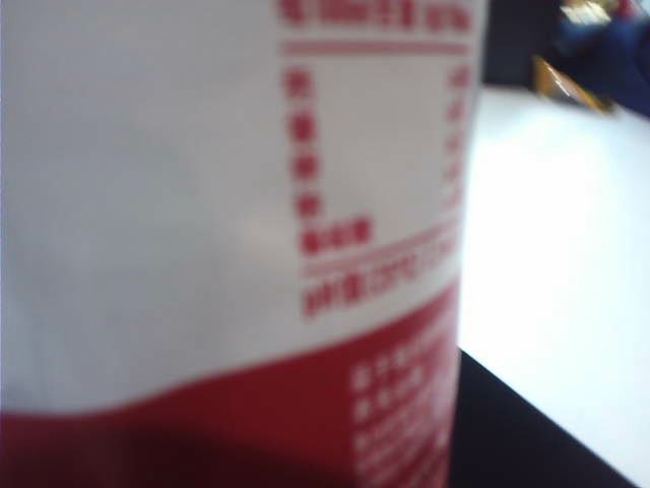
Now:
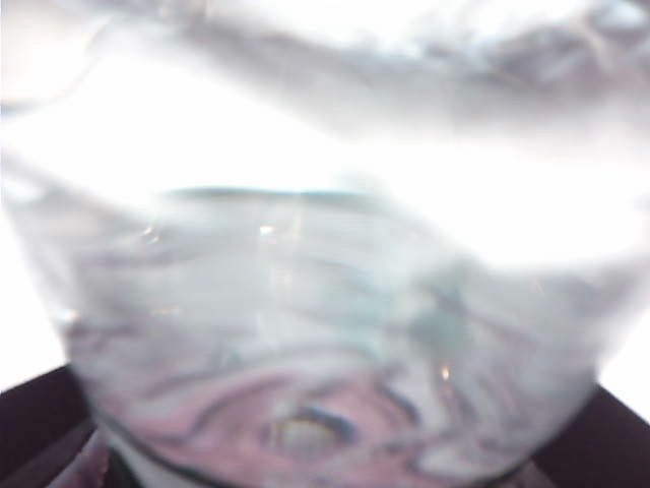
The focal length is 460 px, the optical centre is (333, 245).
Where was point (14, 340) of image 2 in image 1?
out of view
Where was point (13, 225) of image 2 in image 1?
out of view
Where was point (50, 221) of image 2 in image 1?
out of view
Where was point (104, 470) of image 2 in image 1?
on the gripper
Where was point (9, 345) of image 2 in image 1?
out of view
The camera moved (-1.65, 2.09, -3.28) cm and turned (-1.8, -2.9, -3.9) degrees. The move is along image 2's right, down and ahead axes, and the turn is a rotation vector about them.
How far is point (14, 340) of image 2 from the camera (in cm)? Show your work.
Same point in image 1: out of view, so can't triangulate
Depth by eye ≈ 18.7 cm
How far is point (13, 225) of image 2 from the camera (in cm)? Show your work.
Same point in image 1: out of view, so can't triangulate
Depth by eye ≈ 25.7 cm
